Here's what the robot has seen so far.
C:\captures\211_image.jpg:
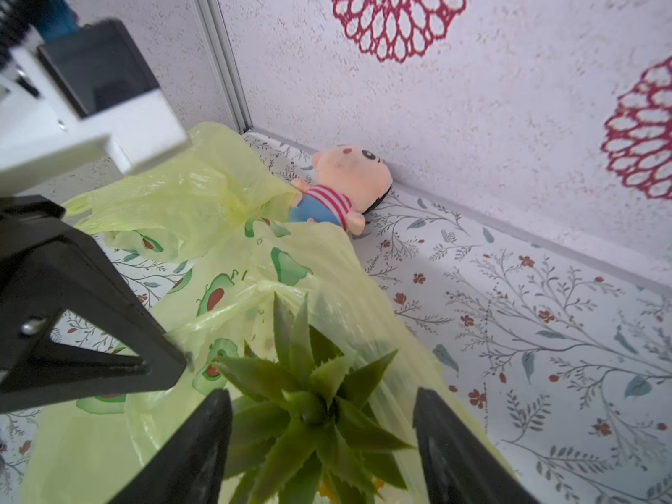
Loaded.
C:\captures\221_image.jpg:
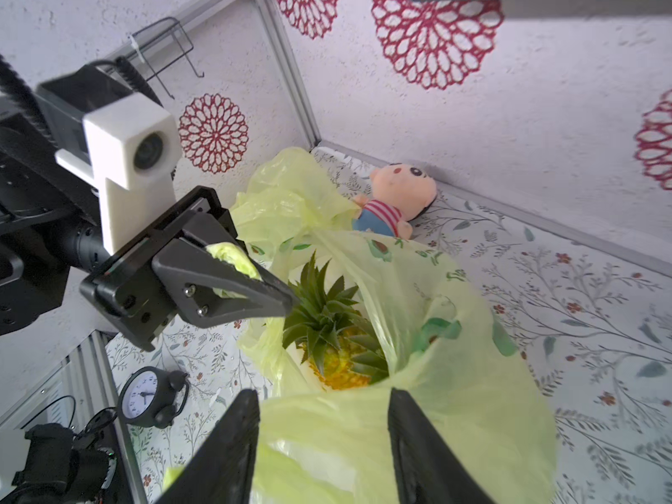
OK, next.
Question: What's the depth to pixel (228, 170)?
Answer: 72.2 centimeters

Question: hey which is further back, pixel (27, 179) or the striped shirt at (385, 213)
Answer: the striped shirt at (385, 213)

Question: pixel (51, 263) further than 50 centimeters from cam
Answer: nope

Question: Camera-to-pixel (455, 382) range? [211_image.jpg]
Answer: 31.1 centimeters

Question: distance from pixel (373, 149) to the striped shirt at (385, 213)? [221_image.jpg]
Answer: 28.3 centimeters

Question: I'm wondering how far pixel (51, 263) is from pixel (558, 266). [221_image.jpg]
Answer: 59.8 centimeters

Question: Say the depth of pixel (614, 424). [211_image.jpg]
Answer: 28.2 centimeters

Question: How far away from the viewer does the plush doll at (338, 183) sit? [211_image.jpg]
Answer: 39.9 centimeters

